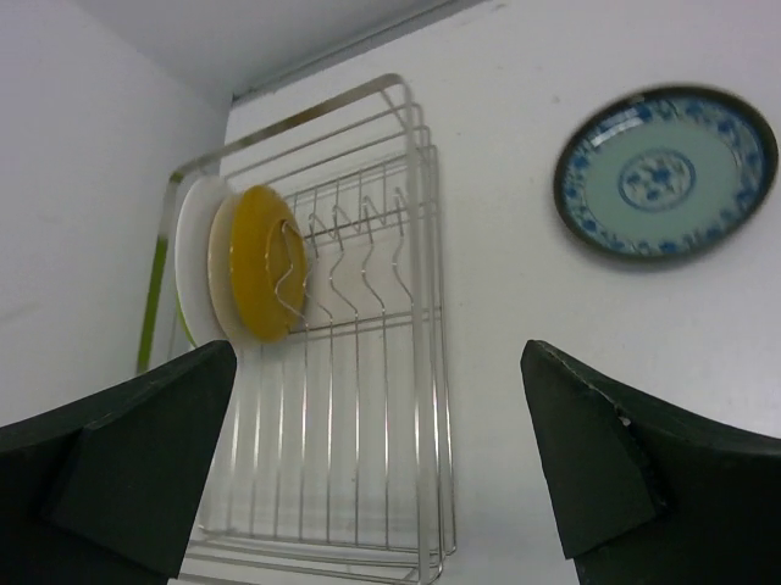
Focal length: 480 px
**Question:** Which direction, right or left, would a robot push the teal-blue plate @ (674, 165) to get it to the dish rack @ (330, 486)?
**Answer:** left

**Question:** With respect to the picture, does the teal-blue plate @ (674, 165) head down or up to reach the dish rack @ (330, 486)?
**Answer:** down

